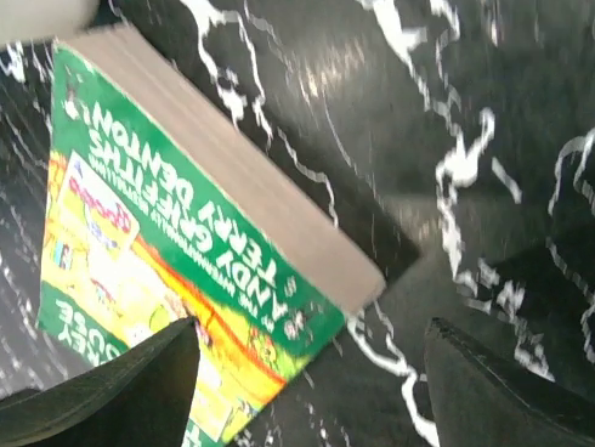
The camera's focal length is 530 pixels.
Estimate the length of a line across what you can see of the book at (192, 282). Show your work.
True size ≈ 13.0 cm
Edges: (51, 141), (290, 380)
Size in pixels = √((290 − 51)² + (380 − 141)²) = 338 px
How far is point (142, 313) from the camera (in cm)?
23.3
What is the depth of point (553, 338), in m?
0.144
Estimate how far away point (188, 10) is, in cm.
17.0
